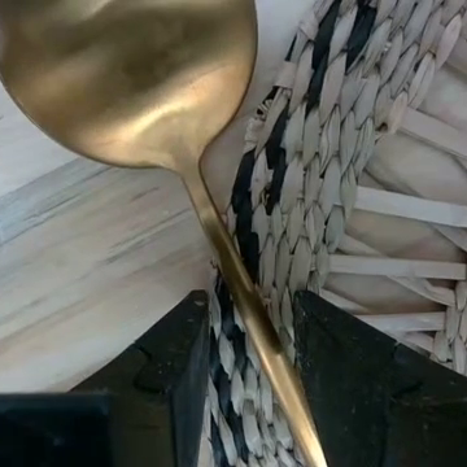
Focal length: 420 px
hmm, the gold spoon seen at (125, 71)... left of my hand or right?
Left

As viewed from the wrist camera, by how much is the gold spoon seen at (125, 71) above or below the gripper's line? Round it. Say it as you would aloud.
Up: six centimetres

